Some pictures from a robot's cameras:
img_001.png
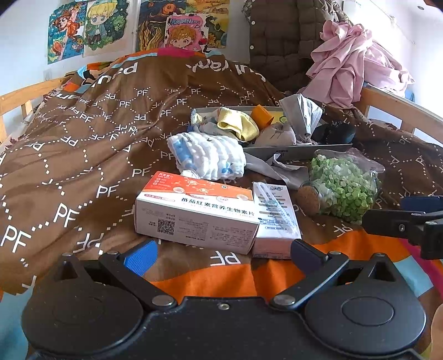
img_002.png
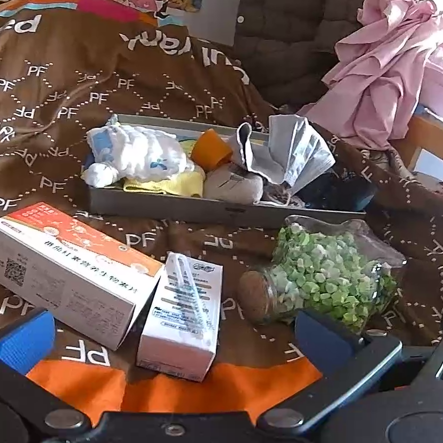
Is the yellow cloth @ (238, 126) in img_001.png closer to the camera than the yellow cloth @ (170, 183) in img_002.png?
Yes.
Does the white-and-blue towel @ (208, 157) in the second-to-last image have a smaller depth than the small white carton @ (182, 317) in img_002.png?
No.
